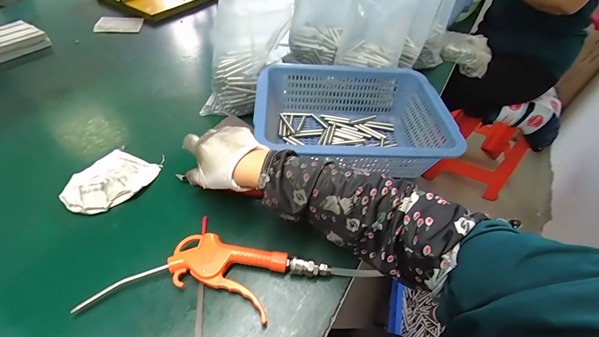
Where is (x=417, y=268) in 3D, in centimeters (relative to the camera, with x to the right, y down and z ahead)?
(11.4, 9.7, 27.6)

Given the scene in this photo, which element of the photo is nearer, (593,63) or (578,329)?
(578,329)

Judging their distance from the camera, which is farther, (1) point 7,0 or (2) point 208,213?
(1) point 7,0

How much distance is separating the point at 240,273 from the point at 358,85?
0.395 meters

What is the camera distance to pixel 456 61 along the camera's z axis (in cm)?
80.8

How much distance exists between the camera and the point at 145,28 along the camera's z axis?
79.5 cm

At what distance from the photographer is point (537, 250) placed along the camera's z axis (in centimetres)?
20.5

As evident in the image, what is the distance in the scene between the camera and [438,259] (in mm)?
246

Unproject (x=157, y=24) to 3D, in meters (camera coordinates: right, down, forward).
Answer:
(-0.403, -0.407, 0.811)

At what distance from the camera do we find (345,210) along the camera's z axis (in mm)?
309

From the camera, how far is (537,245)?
0.211 m

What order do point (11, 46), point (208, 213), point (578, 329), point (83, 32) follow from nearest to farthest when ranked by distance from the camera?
1. point (578, 329)
2. point (208, 213)
3. point (11, 46)
4. point (83, 32)

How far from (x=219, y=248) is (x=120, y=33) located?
0.730 meters

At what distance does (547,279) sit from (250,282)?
0.946 ft

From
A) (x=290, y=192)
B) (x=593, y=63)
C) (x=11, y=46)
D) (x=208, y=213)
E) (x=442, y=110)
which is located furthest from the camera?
(x=593, y=63)

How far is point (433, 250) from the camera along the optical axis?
0.816ft

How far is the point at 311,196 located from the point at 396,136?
0.309 meters

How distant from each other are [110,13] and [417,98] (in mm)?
909

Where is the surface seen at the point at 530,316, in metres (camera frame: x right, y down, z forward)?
(0.143, 0.092, 0.177)

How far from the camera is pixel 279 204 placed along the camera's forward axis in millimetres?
313

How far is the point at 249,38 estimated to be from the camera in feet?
1.691

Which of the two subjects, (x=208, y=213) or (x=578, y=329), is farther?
(x=208, y=213)

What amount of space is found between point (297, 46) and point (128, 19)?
0.553m
